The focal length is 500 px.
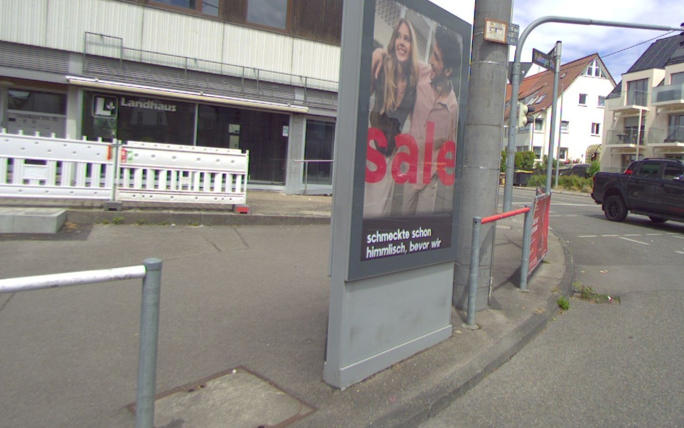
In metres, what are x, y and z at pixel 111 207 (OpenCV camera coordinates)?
(-3.68, -0.11, 8.33)

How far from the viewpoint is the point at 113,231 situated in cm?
769

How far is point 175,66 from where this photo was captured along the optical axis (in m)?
13.3

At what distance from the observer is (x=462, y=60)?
3.97 meters

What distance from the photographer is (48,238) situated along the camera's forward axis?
22.8 feet

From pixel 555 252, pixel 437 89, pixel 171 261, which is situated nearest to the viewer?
pixel 437 89

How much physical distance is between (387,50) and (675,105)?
36409 millimetres

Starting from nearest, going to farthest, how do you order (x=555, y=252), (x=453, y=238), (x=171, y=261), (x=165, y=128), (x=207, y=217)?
1. (x=453, y=238)
2. (x=171, y=261)
3. (x=555, y=252)
4. (x=207, y=217)
5. (x=165, y=128)

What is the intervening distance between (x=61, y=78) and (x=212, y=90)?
3499mm

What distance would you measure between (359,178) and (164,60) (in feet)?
38.1

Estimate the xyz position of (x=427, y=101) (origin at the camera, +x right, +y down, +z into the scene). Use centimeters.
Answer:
(65, -82, 366)

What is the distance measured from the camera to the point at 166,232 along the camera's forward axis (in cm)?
790

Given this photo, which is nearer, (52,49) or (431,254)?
(431,254)

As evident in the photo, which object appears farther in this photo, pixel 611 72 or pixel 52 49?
pixel 611 72

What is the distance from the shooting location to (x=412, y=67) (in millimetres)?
3445

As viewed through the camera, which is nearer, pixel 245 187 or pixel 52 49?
pixel 245 187

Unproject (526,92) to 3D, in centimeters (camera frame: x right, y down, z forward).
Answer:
(2214, -1394, 5689)

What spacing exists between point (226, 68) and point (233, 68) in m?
0.18

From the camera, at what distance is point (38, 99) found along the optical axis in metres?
19.9

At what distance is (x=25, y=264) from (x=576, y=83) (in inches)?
2138

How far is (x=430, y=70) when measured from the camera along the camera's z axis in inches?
144

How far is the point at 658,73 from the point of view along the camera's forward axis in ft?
110

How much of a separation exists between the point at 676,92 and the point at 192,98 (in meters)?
31.6
